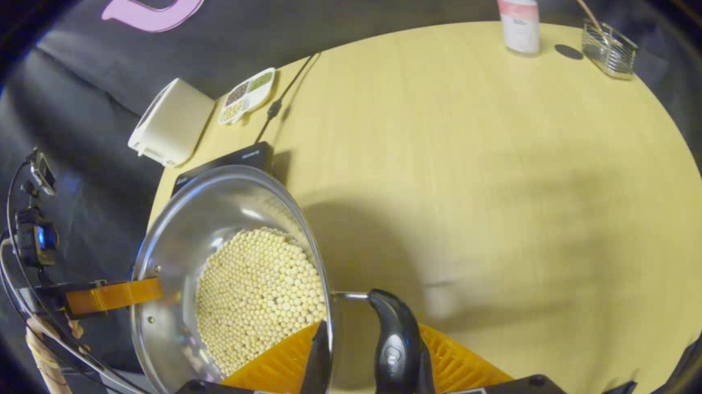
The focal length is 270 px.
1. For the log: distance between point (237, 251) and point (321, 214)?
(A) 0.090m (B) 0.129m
B
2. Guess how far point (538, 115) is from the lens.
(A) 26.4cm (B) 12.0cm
A
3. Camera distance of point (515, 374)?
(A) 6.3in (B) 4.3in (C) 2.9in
A
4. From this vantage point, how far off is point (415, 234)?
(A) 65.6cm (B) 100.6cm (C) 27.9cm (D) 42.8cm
C
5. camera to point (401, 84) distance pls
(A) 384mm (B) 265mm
A
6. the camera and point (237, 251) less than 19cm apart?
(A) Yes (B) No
B
